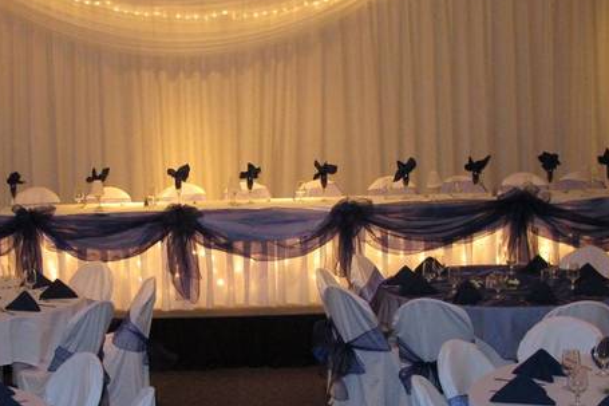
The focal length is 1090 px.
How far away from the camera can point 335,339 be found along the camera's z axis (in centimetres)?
645

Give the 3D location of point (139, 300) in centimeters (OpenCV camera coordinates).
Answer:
(-95, 57, 624)

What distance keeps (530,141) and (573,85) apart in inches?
27.4

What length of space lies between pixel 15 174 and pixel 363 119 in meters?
3.68

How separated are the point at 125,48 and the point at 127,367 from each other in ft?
15.2

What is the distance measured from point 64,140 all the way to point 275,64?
2.27m

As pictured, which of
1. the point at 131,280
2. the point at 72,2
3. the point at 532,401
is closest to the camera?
the point at 532,401

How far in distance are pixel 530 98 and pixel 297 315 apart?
14.6 ft

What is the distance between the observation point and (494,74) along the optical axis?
36.6ft

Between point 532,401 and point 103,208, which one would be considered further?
point 103,208

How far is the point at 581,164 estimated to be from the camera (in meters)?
11.2

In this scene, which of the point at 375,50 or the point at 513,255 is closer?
the point at 513,255

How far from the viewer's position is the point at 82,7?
10147 millimetres

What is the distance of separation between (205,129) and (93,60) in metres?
1.33

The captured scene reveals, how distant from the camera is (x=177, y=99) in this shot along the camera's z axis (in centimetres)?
1097

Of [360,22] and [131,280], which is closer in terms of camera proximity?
[131,280]

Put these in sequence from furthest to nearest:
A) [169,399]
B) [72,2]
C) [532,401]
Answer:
[72,2] > [169,399] > [532,401]

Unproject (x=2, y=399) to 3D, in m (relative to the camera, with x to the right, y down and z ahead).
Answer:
(-1.15, 0.75, 4.04)

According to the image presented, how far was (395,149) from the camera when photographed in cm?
1118

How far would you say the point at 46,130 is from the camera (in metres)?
10.9

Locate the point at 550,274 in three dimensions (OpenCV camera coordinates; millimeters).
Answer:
(1499, 434, 6828)

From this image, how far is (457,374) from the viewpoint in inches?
184

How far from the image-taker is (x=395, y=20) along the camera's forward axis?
11.0 m
